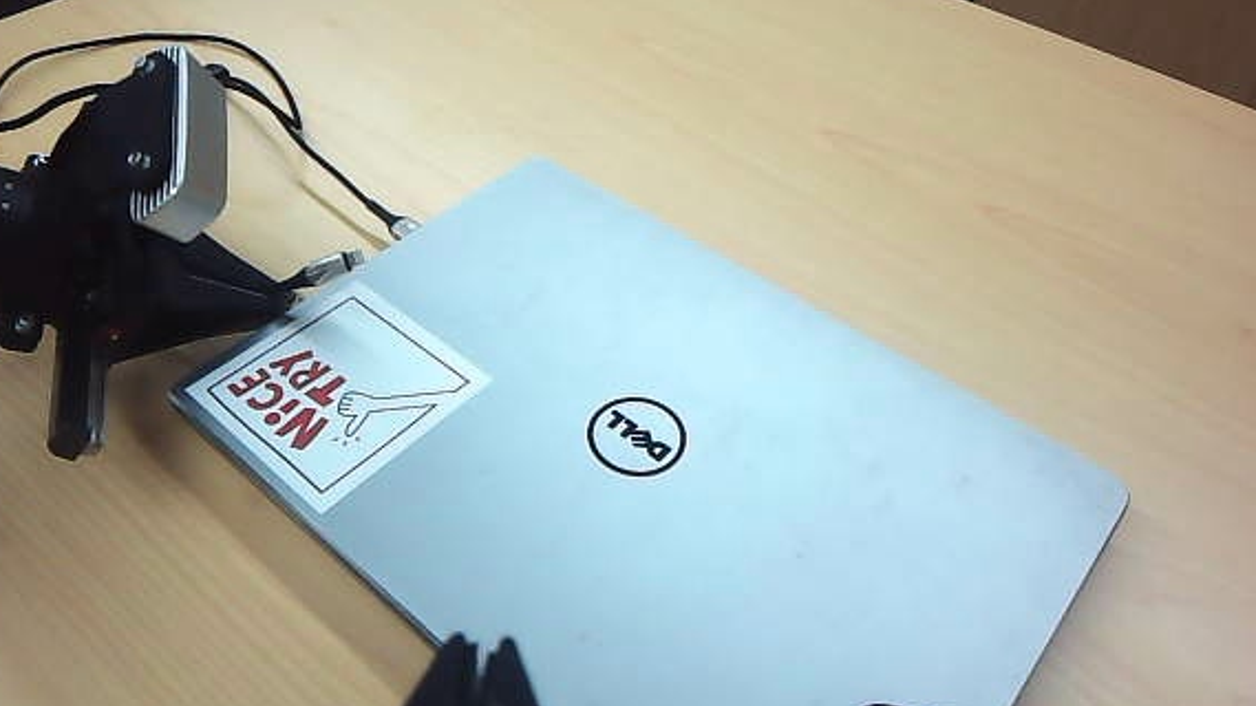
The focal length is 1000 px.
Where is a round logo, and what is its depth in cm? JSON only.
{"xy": [634, 431], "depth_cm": 40.9}
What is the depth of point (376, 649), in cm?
35.8
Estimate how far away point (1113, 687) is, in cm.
36.0
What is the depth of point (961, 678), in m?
0.338
